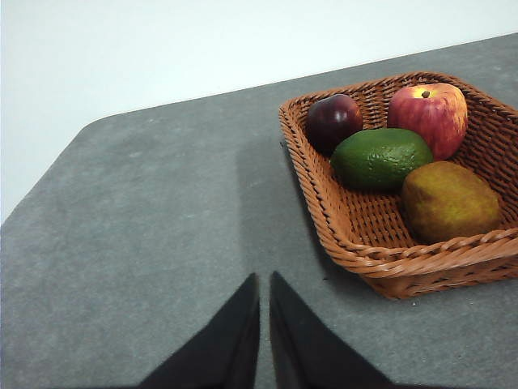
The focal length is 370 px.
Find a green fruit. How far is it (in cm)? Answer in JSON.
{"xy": [380, 158], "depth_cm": 30.7}
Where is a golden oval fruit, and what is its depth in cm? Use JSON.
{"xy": [449, 202], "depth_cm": 24.6}
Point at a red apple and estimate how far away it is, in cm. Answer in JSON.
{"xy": [429, 113], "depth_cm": 32.6}
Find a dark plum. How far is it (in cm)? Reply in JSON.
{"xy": [332, 121], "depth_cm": 38.0}
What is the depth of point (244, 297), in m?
0.10
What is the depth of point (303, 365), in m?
0.07
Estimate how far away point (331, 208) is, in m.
0.25
